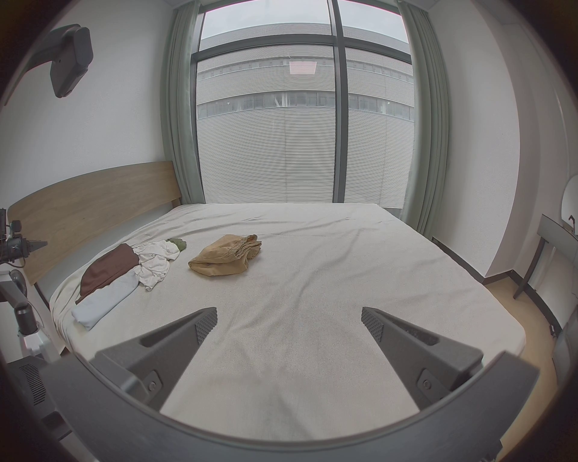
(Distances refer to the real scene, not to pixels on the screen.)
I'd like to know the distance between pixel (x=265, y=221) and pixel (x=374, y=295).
28.4in
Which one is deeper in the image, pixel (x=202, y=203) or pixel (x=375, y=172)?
Pixel (x=202, y=203)
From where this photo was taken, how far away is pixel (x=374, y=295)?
15.7in
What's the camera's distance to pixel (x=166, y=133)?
44.1in
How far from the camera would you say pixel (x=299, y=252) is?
24.8in
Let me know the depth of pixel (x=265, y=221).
37.4in
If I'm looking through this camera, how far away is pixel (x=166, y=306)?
14.4in
